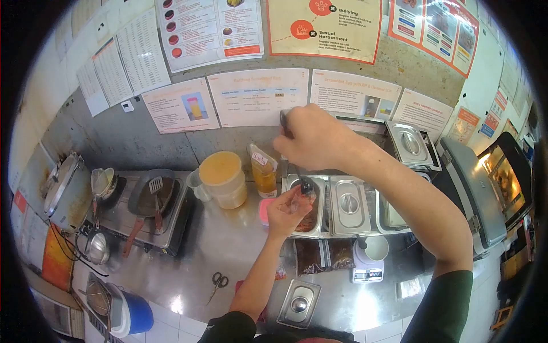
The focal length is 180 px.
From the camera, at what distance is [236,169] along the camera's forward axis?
2.011ft

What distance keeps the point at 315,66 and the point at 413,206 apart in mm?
426

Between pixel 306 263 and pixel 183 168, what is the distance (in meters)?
0.68

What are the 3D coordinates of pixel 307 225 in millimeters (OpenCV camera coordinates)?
(83, 124, 474)

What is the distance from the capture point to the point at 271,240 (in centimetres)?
35.9

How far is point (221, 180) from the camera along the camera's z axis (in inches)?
23.19

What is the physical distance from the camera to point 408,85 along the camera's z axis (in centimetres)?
37.4

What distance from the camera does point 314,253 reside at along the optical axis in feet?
1.92

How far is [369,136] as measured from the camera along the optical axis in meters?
0.58

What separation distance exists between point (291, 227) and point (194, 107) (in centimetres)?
49.1

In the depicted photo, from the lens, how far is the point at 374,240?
55.5 cm

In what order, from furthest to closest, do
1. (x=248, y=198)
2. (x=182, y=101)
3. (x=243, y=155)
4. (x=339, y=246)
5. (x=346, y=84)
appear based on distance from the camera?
(x=248, y=198)
(x=243, y=155)
(x=339, y=246)
(x=182, y=101)
(x=346, y=84)

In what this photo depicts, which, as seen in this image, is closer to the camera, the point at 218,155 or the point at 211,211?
the point at 218,155

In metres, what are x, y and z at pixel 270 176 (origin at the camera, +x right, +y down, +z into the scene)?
(-0.026, -0.015, 0.699)

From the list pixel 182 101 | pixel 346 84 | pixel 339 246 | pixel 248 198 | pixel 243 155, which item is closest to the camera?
pixel 346 84

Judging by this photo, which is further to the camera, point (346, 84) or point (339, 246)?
point (339, 246)

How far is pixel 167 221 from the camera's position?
0.57m

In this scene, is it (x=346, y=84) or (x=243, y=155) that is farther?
(x=243, y=155)

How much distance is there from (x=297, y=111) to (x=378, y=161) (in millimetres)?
107

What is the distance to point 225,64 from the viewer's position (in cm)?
39.5

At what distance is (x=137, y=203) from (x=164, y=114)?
39.4 cm

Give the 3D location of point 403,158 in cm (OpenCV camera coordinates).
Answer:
(38.9, -6.7, 43.4)

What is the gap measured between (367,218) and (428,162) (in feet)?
0.99
